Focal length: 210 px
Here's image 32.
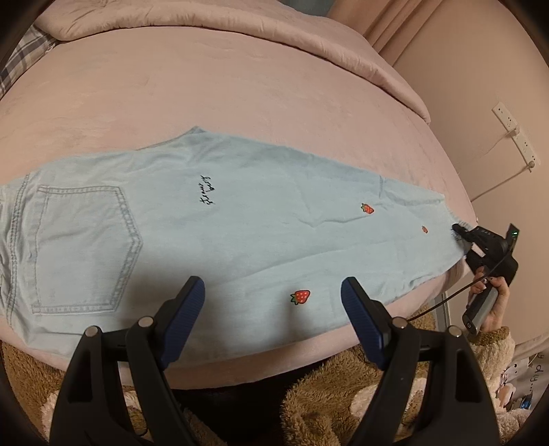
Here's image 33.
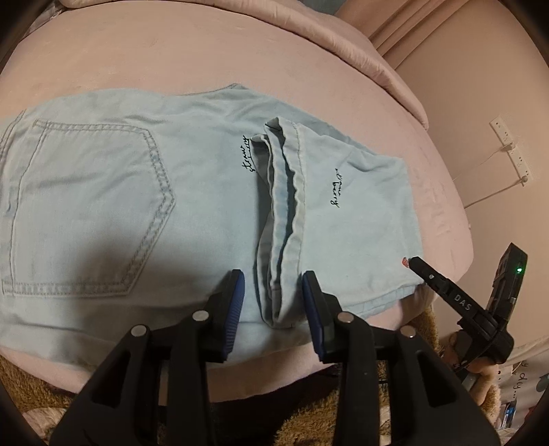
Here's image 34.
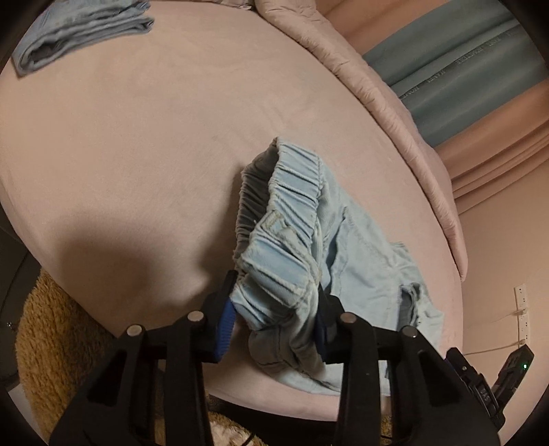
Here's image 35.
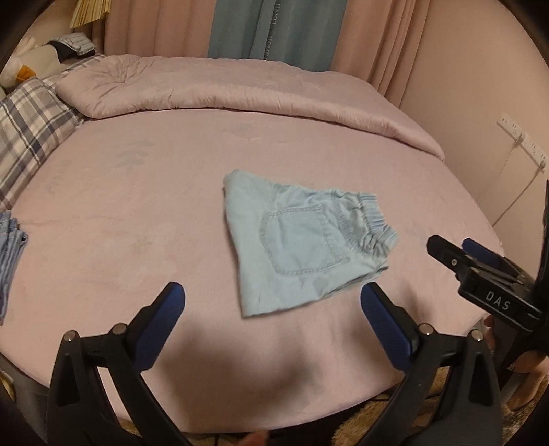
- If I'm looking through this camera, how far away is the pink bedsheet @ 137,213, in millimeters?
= 280
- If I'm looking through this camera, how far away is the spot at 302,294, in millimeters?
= 225
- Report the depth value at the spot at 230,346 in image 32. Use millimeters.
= 132
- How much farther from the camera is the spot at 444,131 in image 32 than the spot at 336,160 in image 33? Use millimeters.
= 705
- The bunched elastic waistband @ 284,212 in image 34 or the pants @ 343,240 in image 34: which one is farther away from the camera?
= pants
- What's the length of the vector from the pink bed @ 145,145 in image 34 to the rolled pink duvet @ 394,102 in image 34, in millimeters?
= 1169
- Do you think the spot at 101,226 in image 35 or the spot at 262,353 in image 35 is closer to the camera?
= spot at 262,353 in image 35
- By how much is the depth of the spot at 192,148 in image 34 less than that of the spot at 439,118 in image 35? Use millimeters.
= 815
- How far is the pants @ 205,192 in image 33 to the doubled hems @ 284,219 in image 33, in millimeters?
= 51
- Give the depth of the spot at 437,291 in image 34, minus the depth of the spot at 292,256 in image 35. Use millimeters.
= 160
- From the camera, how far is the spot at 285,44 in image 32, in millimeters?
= 451
